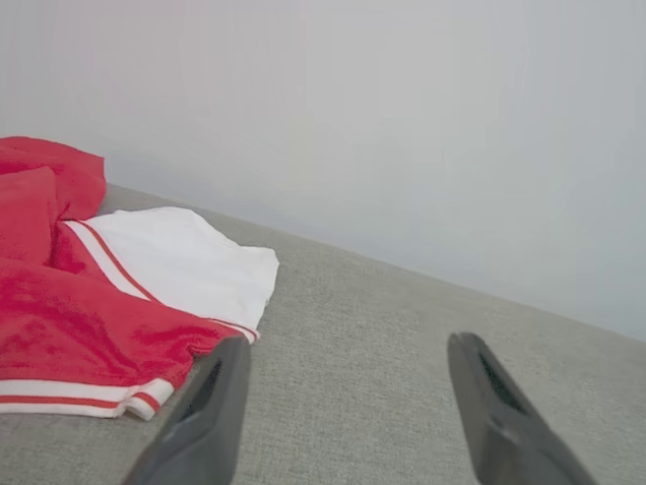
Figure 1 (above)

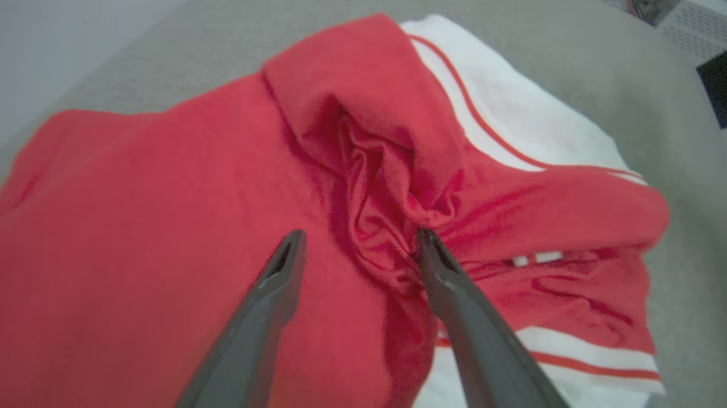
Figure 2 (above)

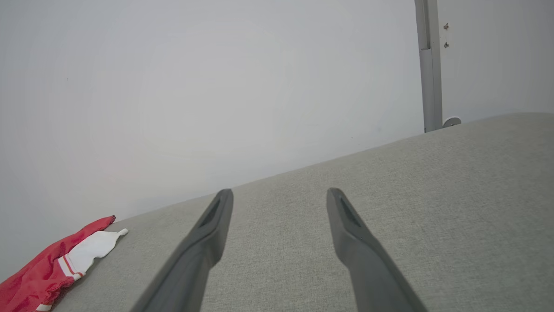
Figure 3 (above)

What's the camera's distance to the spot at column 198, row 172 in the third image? Approx. 0.609 m
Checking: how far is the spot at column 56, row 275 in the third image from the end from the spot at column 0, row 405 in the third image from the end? Approx. 0.067 m
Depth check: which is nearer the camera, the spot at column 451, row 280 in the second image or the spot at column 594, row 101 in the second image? The spot at column 451, row 280 in the second image
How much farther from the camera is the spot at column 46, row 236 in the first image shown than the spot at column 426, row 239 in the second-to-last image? 0.198 m
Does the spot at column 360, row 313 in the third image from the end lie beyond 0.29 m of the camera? Yes
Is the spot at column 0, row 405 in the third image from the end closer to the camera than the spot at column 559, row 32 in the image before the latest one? Yes
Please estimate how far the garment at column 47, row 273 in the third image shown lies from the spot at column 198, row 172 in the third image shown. Approx. 0.364 m
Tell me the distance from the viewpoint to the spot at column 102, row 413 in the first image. Approx. 0.236 m
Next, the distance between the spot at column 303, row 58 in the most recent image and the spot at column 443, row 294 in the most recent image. Approx. 0.426 m
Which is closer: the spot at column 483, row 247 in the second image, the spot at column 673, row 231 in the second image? The spot at column 483, row 247 in the second image
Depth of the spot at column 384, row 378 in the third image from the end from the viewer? Approx. 0.311 m
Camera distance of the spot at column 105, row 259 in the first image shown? Approx. 0.316 m
